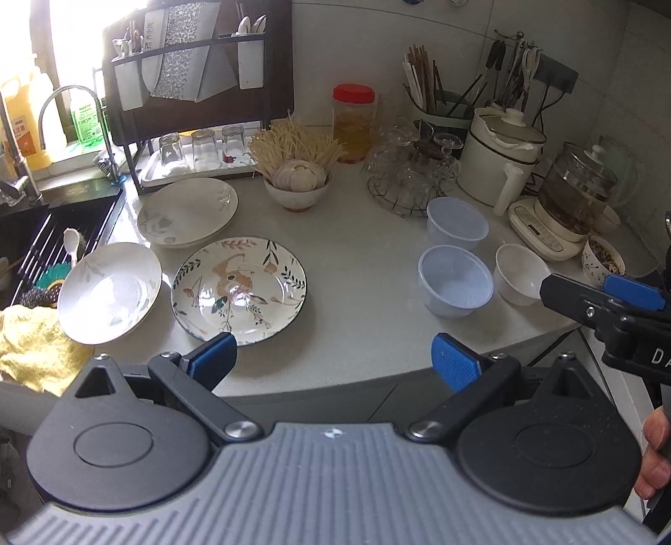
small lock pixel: not in the image
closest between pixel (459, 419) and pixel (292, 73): pixel (459, 419)
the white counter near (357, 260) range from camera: 49.3 cm
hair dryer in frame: no
